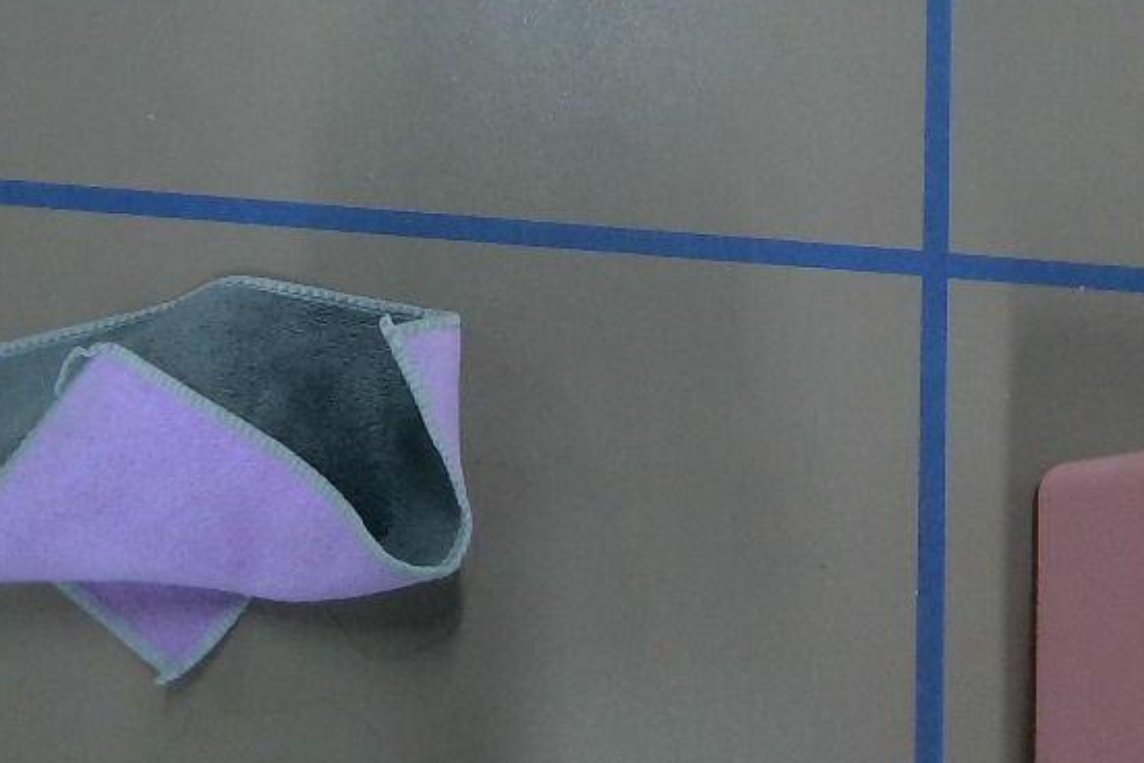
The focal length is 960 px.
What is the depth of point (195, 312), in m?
0.350
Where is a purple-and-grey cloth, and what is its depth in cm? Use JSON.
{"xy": [235, 442], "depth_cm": 31.8}
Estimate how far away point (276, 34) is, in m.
0.389
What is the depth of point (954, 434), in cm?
36.4
